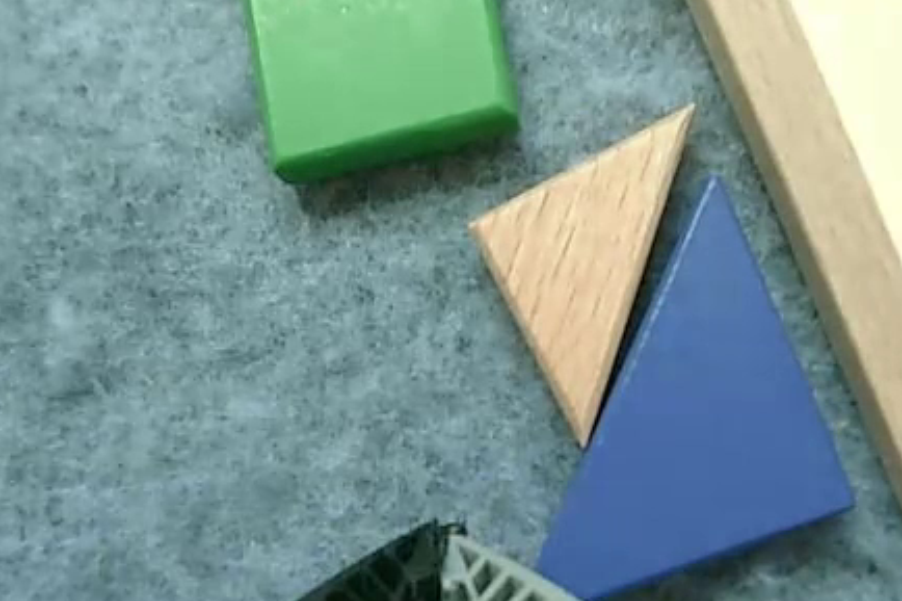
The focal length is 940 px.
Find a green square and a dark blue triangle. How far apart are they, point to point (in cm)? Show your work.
Green square: at (375, 38), depth ~ 12.9 cm
Dark blue triangle: at (703, 427), depth ~ 12.0 cm
Offset across the image ~ 6.8 cm
Depth offset = 12.9 - 12.0 = 0.9 cm
Total distance = sqrt(offset across the image**2 + depth offset**2) = sqrt(6.8**2 + 0.9**2) = 6.9 cm
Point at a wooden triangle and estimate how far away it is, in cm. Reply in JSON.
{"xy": [585, 279], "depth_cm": 12.4}
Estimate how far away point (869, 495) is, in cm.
12.6
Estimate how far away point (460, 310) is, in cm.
13.5
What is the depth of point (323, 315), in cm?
13.7
